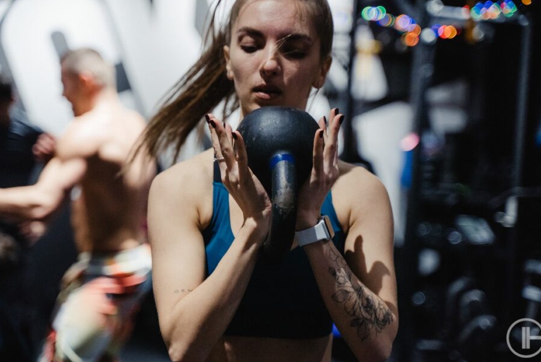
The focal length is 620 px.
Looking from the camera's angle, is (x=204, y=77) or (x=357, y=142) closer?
(x=204, y=77)

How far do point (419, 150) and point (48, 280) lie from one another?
2714 millimetres

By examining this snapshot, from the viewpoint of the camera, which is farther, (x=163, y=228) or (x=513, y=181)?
(x=513, y=181)

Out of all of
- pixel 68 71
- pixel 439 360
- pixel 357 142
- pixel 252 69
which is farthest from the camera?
pixel 357 142

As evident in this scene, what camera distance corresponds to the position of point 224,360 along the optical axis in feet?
4.54

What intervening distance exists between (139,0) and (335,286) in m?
3.73

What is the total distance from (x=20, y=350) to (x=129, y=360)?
1819 millimetres

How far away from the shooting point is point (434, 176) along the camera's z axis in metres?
5.69

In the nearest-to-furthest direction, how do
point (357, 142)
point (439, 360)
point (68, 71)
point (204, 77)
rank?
point (204, 77)
point (68, 71)
point (439, 360)
point (357, 142)

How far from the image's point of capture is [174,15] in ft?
14.9

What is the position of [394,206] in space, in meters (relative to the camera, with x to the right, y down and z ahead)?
(1.25, 0.25, 6.27)

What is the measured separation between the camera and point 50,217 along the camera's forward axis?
9.94ft

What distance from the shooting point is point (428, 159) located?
5.77 m

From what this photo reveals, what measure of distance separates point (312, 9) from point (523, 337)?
2.23 m

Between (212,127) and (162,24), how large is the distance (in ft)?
11.8

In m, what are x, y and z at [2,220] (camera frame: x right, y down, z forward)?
(-1.37, 0.20, 3.15)

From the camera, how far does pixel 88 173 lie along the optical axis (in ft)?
9.93

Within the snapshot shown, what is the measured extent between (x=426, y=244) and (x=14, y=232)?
10.6 feet

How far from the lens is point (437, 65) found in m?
6.84

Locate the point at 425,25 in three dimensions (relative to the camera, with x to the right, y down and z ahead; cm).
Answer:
(109, -109, 437)

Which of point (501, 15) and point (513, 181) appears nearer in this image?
point (513, 181)

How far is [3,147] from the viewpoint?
3.59 metres

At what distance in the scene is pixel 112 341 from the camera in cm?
285
